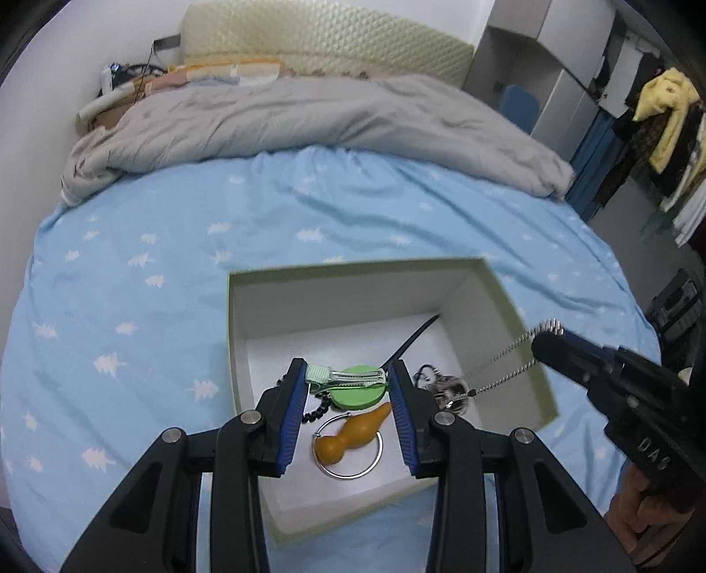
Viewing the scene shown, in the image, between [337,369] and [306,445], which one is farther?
[337,369]

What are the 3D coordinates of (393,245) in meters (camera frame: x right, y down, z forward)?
(0.068, -0.074, 0.389)

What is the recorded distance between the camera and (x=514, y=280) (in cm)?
41.3

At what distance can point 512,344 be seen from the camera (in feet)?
0.724

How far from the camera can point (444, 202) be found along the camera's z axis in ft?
1.654

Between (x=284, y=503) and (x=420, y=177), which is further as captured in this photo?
(x=420, y=177)

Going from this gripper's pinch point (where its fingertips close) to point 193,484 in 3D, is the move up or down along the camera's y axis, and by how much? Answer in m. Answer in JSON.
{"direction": "down", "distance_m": 0.023}

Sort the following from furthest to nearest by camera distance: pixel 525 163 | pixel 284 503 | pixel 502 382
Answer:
pixel 525 163, pixel 502 382, pixel 284 503

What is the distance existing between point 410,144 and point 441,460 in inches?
25.16

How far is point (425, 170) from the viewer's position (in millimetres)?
563

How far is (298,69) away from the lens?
1101 millimetres

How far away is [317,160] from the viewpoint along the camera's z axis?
49.1 centimetres

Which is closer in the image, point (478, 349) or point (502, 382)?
point (502, 382)

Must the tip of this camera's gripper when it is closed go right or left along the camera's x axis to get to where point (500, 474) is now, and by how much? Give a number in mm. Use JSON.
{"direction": "right", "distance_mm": 47}

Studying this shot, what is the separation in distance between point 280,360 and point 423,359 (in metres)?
0.158

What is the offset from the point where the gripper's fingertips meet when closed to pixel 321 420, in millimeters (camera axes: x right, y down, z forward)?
(-24, 82, 105)

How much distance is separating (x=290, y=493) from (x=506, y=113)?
6.125ft

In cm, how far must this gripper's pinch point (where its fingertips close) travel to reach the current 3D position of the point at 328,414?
13.6

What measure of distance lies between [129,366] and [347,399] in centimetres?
25.7

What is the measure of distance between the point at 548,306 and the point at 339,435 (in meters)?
0.431

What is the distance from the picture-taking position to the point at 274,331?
0.261 m

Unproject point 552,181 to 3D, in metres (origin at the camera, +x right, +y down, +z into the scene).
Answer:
(0.722, -0.402, 0.692)

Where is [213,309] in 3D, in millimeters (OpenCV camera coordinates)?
(-149, 15, 278)

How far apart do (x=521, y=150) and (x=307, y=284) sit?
0.975 meters

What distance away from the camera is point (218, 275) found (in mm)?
303

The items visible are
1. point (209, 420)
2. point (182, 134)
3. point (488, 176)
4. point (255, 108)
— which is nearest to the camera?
point (209, 420)

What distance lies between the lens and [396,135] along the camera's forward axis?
53.2 centimetres
